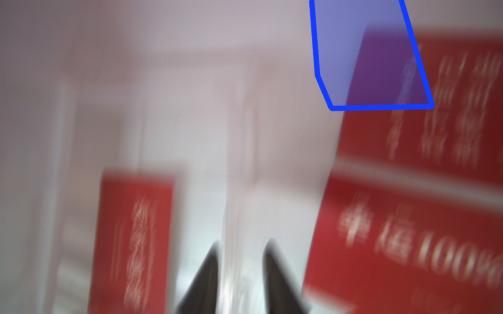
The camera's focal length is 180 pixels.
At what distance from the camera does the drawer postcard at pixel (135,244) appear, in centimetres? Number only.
18
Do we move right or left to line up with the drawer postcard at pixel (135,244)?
left
